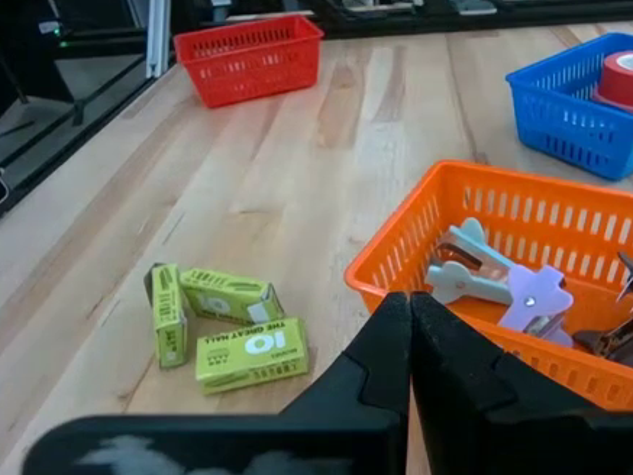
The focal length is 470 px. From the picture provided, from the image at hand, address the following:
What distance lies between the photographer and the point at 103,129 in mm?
526

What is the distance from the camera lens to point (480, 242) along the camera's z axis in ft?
0.84

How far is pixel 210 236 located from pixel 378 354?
11.02 inches

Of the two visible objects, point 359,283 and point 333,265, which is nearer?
point 359,283

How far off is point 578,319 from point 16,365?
302mm

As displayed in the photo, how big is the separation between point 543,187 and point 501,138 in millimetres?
171

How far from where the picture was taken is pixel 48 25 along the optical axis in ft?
2.53

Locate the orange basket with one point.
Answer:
(565, 293)

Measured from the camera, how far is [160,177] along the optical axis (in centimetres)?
42.3

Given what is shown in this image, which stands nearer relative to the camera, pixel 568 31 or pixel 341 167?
pixel 341 167

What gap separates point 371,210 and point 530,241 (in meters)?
0.12

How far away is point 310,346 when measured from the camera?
25.0cm

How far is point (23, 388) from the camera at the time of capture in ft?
0.86

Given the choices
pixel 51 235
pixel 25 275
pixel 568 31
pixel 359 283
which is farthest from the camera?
pixel 568 31

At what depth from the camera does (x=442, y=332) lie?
0.08 meters

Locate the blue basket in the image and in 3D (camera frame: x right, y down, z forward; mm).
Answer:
[593,118], at (190, -82, 303)

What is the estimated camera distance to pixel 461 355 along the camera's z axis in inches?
2.89

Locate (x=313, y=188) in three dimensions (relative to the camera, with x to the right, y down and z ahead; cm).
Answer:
(-0.1, -3.8, 37.2)

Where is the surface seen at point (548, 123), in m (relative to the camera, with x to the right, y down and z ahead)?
(0.176, -0.086, 0.339)
